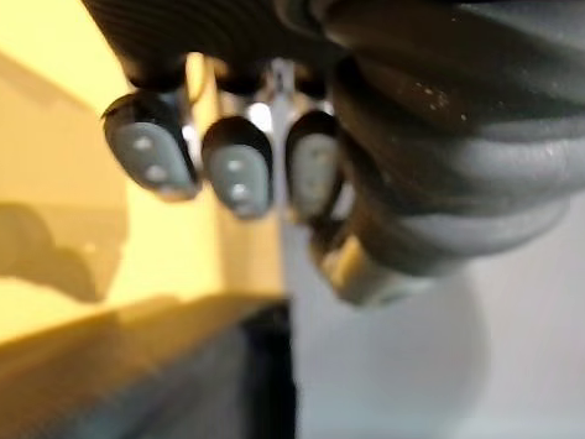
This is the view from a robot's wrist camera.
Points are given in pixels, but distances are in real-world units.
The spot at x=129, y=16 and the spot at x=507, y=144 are 7 centimetres apart.
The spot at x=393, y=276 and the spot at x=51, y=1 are 13 centimetres apart.
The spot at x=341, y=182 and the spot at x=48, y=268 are 9 centimetres apart.
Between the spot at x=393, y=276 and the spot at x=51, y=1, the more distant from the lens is the spot at x=51, y=1.
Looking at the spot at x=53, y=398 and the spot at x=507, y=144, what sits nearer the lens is the spot at x=507, y=144.
